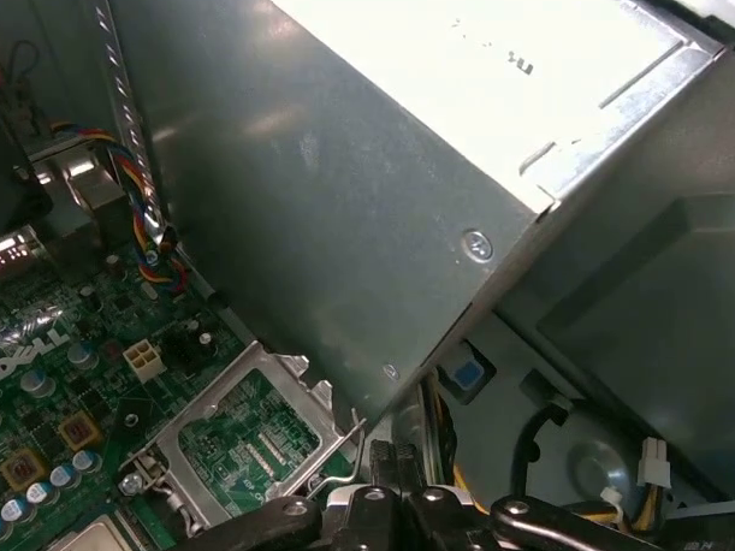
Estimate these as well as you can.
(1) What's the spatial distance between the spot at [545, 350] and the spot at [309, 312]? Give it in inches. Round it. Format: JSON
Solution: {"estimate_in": 5}
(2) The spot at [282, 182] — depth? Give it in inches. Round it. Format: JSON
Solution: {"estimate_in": 5}
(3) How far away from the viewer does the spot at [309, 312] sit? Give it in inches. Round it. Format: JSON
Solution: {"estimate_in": 6}
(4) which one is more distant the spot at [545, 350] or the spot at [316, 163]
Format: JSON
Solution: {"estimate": "spot at [545, 350]"}
